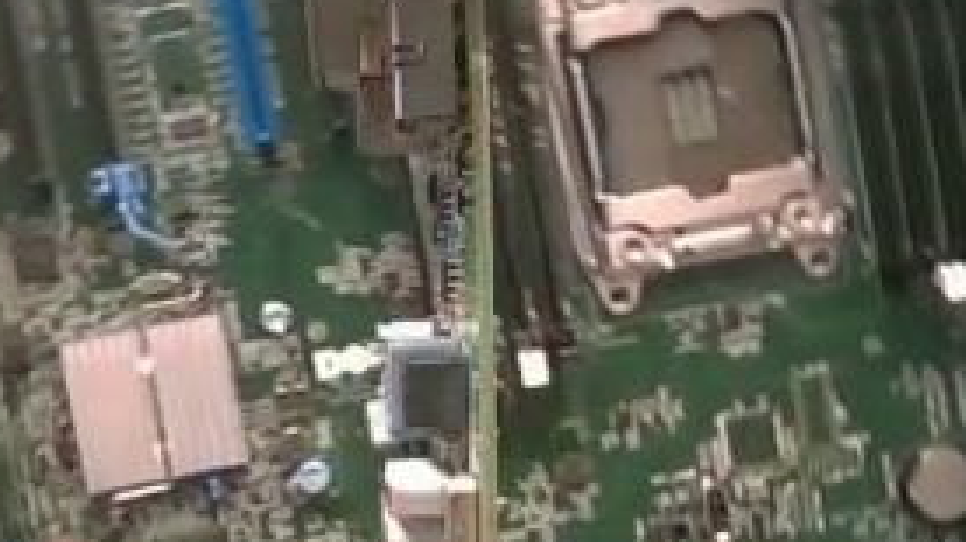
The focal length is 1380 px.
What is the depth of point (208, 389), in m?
0.369
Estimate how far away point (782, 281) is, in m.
0.378
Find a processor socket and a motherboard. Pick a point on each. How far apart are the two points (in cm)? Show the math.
Processor socket: at (677, 57), depth: about 37.2 cm
Motherboard: at (785, 382), depth: about 38.0 cm
Offset in the image plane: about 9.3 cm
Depth offset = 38.0 - 37.2 = 0.8 cm
Total distance = sqrt(offset in the image plane^2 + depth offset^2) = sqrt(9.3^2 + 0.8^2) = 9.3 cm
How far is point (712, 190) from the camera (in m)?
0.373
